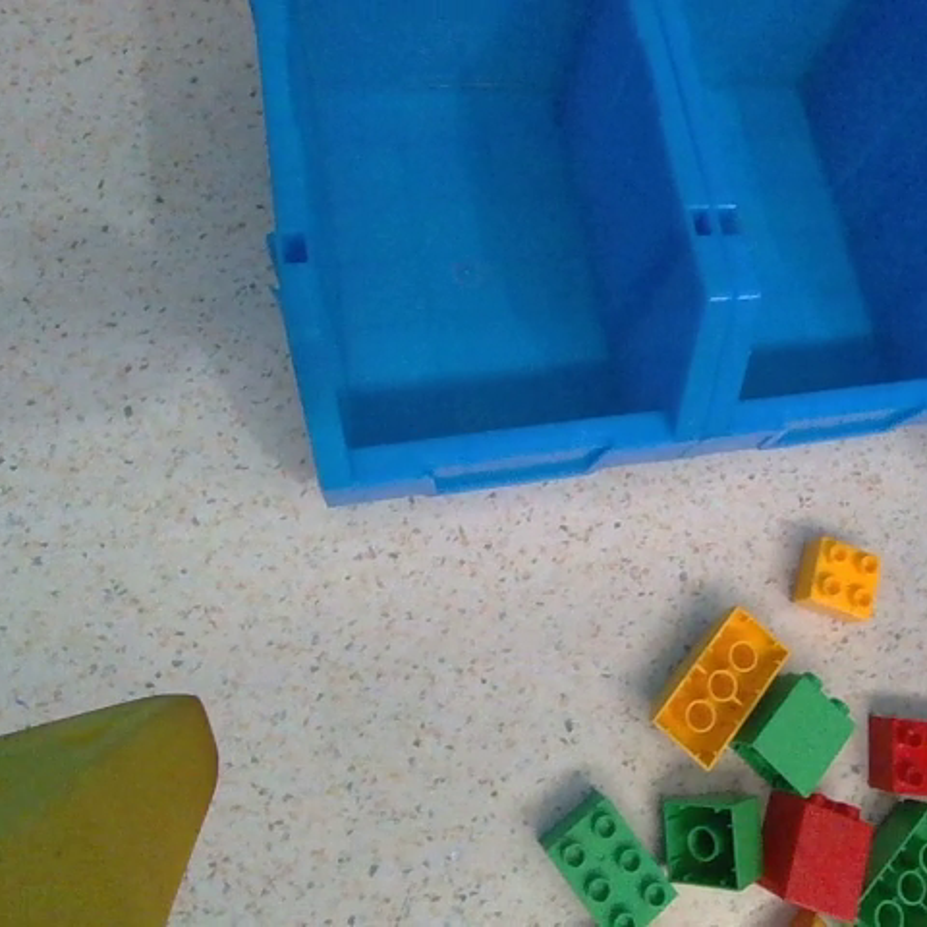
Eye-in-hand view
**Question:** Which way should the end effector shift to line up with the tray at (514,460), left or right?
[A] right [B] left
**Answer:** B

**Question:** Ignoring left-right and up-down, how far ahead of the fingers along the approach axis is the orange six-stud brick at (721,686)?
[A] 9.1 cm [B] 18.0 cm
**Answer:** B

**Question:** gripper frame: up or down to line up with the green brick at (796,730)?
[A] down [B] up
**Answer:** A

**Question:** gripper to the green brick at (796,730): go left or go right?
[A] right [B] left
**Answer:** A

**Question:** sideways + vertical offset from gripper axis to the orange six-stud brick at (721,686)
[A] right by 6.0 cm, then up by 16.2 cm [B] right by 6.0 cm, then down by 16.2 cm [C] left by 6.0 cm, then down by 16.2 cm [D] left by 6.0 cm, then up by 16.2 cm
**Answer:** B

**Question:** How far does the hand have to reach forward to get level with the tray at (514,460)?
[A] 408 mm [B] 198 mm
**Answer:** B

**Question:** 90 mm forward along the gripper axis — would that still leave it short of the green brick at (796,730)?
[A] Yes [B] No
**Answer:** A

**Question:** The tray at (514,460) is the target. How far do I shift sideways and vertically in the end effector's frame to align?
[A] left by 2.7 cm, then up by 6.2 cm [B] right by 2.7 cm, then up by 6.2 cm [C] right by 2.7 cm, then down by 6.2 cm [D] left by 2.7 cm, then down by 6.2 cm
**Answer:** D

